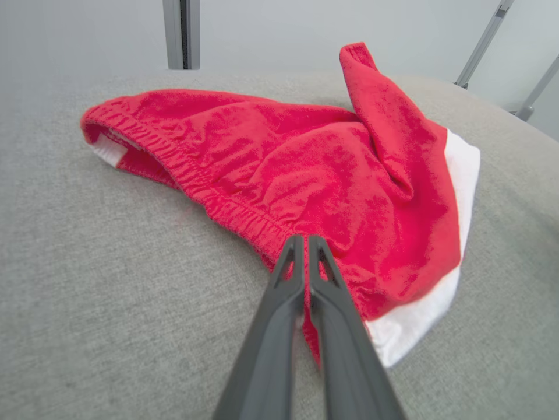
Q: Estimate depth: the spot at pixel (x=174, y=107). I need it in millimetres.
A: 191mm, roughly.
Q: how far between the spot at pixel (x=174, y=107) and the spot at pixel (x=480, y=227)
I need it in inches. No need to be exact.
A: Somewhere around 10in.
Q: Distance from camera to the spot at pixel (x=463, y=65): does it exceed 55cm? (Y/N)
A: Y.
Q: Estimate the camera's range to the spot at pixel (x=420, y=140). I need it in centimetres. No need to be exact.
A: Roughly 21cm.
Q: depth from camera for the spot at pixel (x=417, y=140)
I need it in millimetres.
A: Estimated at 207mm.
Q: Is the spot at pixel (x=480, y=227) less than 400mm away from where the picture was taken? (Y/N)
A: Y.
